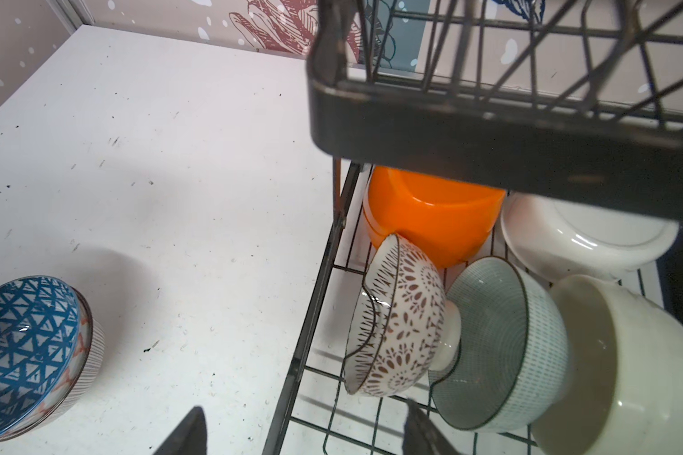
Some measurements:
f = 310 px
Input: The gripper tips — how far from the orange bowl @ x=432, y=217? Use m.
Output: I estimate 0.181 m.
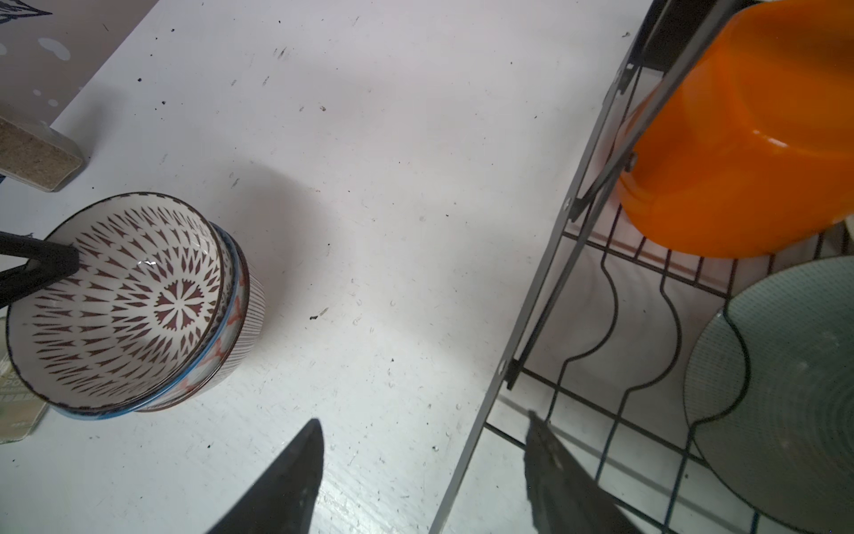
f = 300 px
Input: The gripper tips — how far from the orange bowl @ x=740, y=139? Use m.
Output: I estimate 0.177 m.
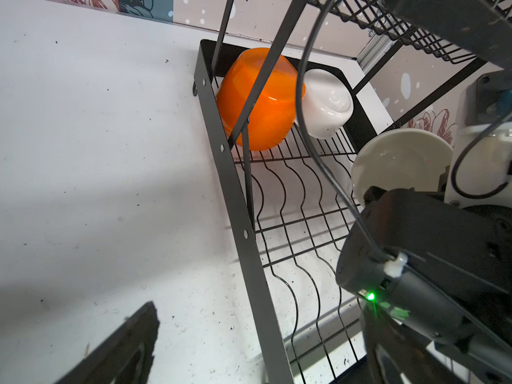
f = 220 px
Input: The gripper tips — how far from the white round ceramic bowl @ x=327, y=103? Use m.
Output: I estimate 0.314 m.
